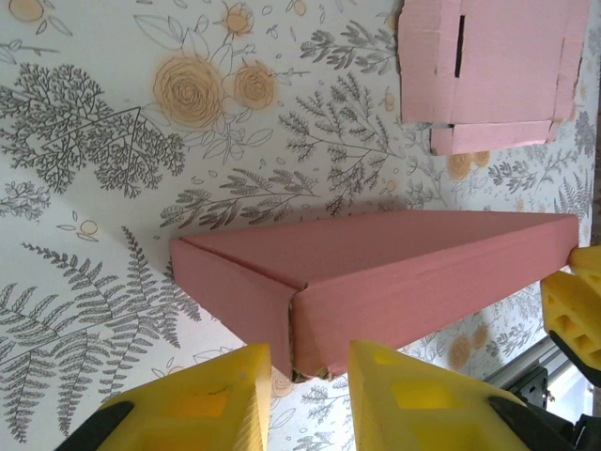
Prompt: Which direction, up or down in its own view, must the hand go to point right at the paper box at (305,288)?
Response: The gripper, to aim squarely at the paper box at (305,288), must move in the image up.

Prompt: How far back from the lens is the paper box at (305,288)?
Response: The depth at the paper box at (305,288) is 10.3 cm.

